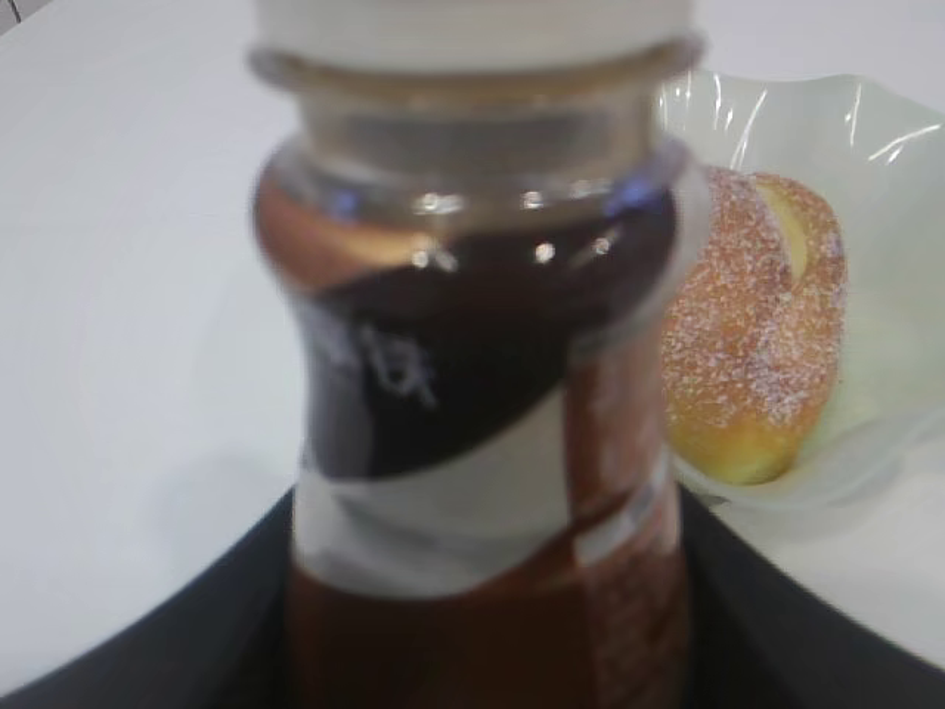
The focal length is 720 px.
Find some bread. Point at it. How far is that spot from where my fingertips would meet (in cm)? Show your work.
Where the fingertips would meet: pixel (487, 522), depth ≈ 12.0 cm
Bread: pixel (753, 328), depth ≈ 18.1 cm
Forward = object depth - fingertip depth = 18.1 - 12.0 = 6.1 cm
Right of the fingertips ≈ 6.7 cm
Down from the fingertips ≈ -3.2 cm
Straight-line distance = sqrt(forward^2 + right^2 + down^2) = sqrt(6.1^2 + 6.7^2 + (-3.2)^2) = 9.6 cm
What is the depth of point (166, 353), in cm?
27.1
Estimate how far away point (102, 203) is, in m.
0.373
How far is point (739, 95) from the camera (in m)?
0.302
